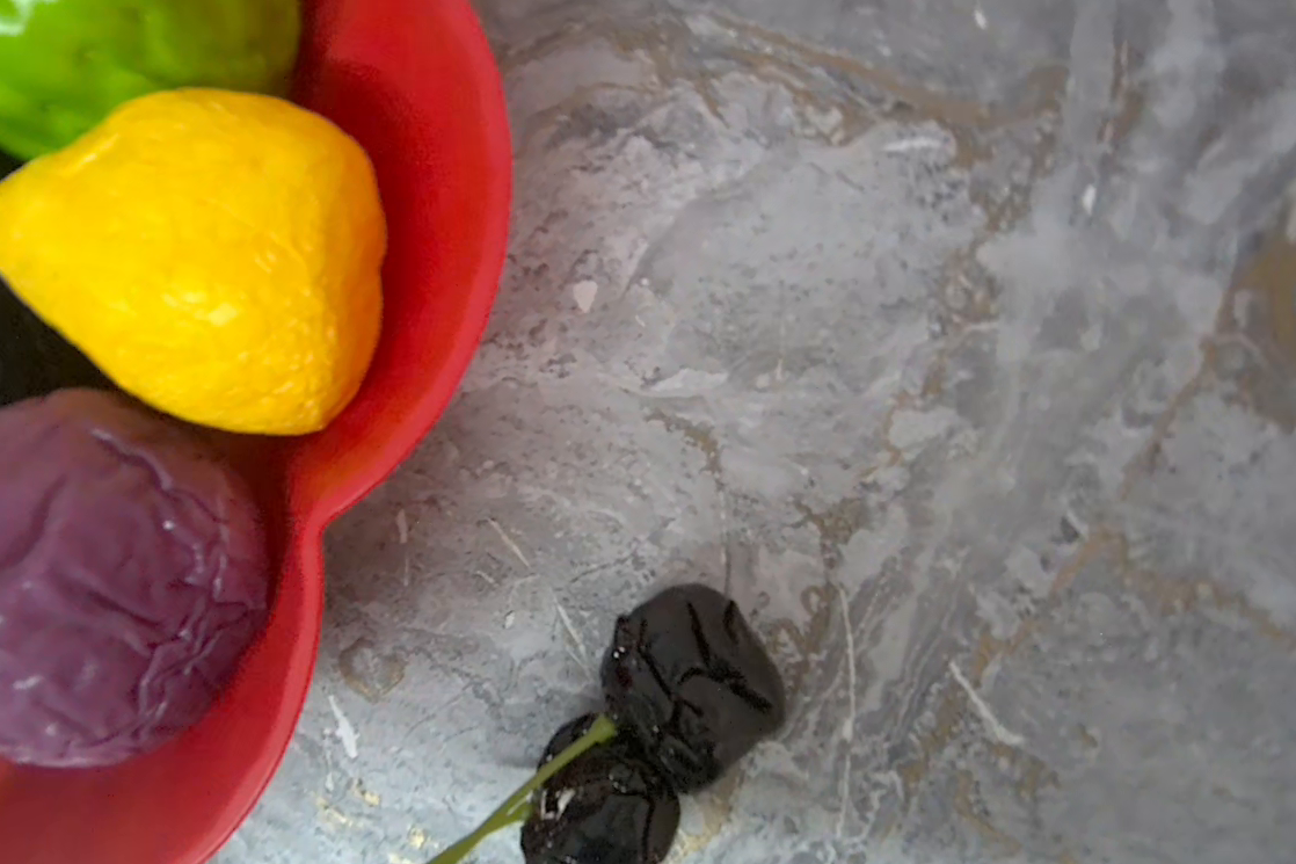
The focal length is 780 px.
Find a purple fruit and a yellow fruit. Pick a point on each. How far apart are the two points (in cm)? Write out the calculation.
Purple fruit: pixel (71, 610), depth ~ 11.3 cm
Yellow fruit: pixel (187, 239), depth ~ 10.8 cm
Offset in the image plane ~ 5.2 cm
Depth offset = 11.3 - 10.8 = 0.5 cm
Distance = sqrt(offset in the image plane**2 + depth offset**2) = sqrt(5.2**2 + 0.5**2) = 5.2 cm
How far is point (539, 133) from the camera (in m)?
0.161
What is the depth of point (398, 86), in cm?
13.1
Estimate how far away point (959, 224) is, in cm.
14.4
